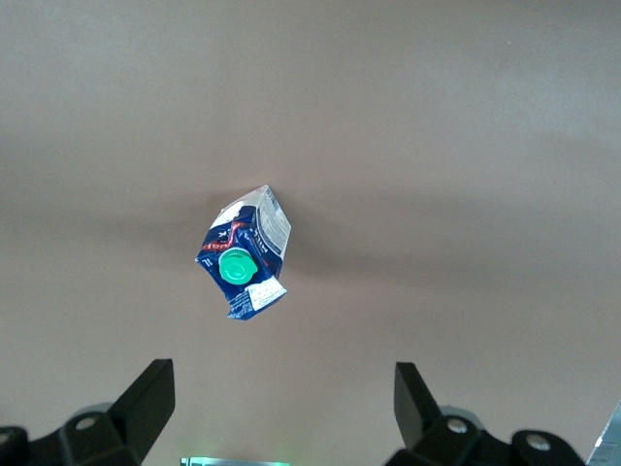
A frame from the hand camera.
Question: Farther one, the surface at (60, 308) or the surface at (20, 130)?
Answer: The surface at (60, 308).

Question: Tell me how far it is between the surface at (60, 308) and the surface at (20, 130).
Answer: 0.253 meters.

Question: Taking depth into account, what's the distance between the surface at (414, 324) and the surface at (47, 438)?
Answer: 0.549 meters.

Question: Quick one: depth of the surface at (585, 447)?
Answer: 0.698 meters.

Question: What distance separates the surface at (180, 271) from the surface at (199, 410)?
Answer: 0.255 meters.

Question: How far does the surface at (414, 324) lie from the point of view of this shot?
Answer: 0.592 meters.

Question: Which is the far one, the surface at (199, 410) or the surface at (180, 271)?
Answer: The surface at (199, 410).

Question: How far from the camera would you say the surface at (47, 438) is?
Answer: 0.104 meters.

